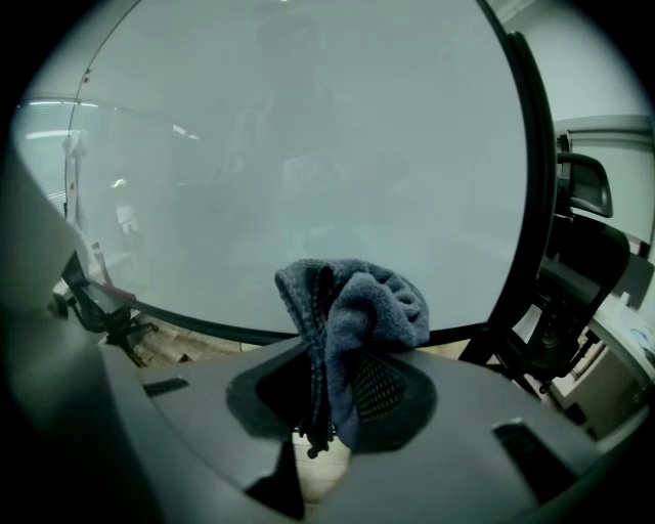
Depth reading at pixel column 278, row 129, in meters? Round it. Pixel column 278, row 129 lies at roughly 0.30 m from the camera.
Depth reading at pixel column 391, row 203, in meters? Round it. Pixel column 391, row 203 lies at roughly 0.27 m from the camera.
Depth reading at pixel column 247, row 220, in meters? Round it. Pixel column 247, row 220 lies at roughly 0.27 m from the camera.
